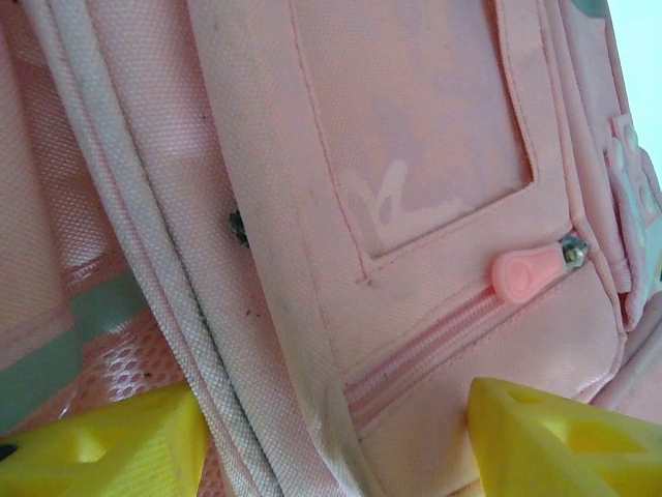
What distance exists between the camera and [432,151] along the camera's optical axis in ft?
0.37

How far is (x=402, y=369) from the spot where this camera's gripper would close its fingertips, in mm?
17

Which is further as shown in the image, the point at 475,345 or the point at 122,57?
the point at 475,345

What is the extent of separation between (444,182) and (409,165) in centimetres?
1.4

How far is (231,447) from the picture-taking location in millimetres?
79

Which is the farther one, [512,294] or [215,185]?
[512,294]

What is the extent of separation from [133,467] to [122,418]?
0.045ft

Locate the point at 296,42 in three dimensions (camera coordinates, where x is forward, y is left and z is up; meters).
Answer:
(0.083, 0.007, 0.042)

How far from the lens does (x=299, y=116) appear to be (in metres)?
0.08

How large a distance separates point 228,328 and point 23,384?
0.120 ft

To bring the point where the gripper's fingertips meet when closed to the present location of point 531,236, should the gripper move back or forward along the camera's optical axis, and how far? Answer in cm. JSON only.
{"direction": "forward", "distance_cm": 3.6}

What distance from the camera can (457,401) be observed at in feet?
0.33

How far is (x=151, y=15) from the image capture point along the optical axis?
0.220 ft

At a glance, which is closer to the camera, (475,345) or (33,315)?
(33,315)

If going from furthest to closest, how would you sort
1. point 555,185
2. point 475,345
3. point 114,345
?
point 555,185 → point 475,345 → point 114,345

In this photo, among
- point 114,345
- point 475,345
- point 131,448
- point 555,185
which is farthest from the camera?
point 555,185

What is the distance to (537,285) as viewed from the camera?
12.0cm

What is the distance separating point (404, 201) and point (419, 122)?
0.077ft

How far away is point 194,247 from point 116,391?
0.127 feet

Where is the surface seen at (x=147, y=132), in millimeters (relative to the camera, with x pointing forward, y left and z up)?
(68, 31, 19)

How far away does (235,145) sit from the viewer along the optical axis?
73mm

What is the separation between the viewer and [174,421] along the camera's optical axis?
0.245 feet

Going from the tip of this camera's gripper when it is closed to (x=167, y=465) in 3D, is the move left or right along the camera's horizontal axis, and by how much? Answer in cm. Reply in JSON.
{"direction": "left", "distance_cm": 3.1}

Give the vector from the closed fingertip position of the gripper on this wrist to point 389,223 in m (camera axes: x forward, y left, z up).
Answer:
(0.007, -0.013, 0.041)

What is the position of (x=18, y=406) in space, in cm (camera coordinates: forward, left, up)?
(7.0, 5.5, -2.8)

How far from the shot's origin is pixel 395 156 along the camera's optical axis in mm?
104

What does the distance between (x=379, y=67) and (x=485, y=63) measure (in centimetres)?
4.6
